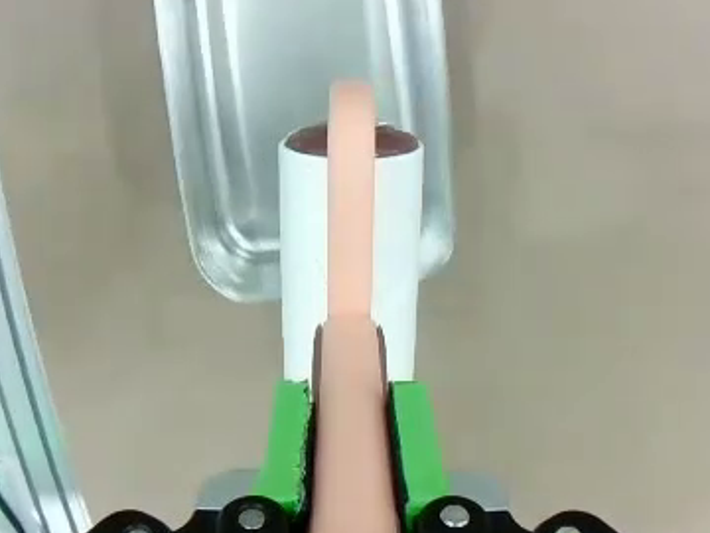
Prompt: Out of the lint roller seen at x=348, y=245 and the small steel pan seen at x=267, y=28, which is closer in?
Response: the lint roller

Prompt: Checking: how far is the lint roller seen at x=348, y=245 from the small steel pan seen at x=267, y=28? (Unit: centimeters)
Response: 20.7 centimeters

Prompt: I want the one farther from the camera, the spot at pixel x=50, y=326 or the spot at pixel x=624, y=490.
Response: the spot at pixel x=624, y=490

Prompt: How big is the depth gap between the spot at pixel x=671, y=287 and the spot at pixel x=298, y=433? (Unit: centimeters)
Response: 28.9 centimeters

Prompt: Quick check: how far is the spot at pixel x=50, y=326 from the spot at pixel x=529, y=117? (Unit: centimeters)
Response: 30.1 centimeters

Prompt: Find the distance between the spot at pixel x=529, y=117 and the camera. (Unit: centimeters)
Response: 38.2 centimeters

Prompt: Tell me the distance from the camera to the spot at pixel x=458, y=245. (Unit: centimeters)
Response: 40.0 centimeters

